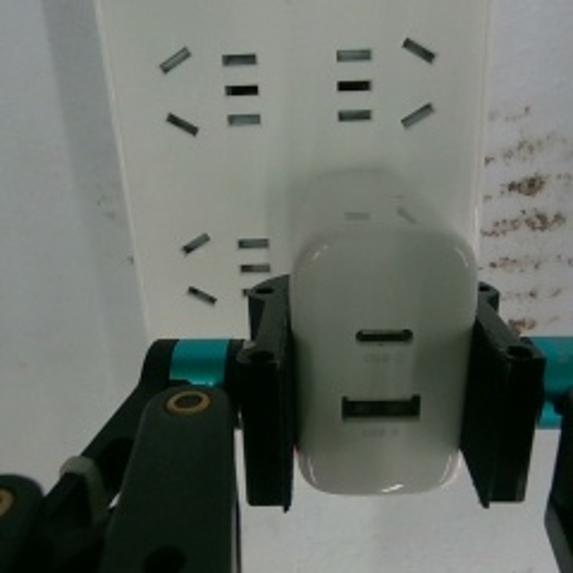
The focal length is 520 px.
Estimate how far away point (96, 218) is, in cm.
15.6
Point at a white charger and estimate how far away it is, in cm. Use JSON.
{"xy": [383, 278], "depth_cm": 8.1}
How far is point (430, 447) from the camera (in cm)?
9.2
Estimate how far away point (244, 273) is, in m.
0.130
